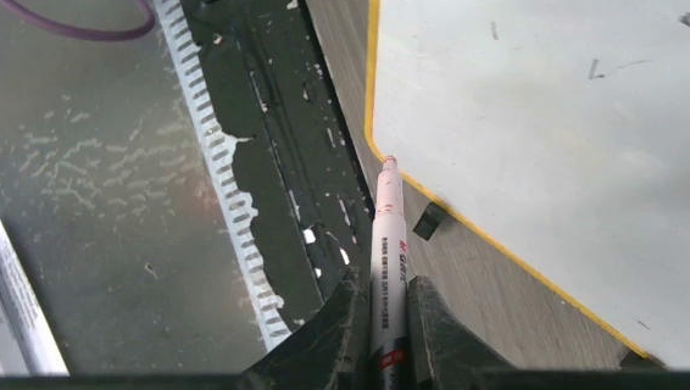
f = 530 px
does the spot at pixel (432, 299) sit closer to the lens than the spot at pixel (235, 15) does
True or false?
True
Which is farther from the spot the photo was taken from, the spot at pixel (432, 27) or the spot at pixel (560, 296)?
The spot at pixel (560, 296) is more distant.
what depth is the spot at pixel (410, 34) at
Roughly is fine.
It's about 256 mm away.
